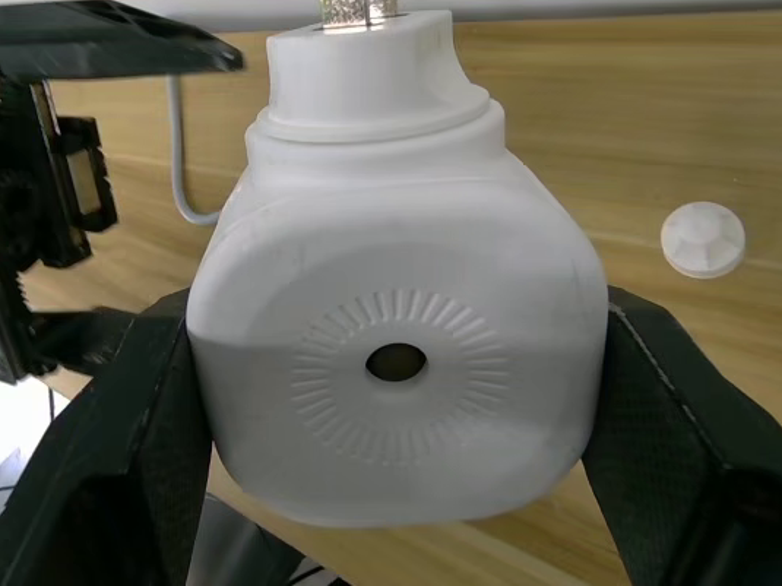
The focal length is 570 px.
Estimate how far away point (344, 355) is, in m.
0.077
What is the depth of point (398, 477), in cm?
8.5
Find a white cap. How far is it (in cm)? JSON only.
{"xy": [702, 236], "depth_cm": 21.9}
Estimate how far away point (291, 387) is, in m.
0.078
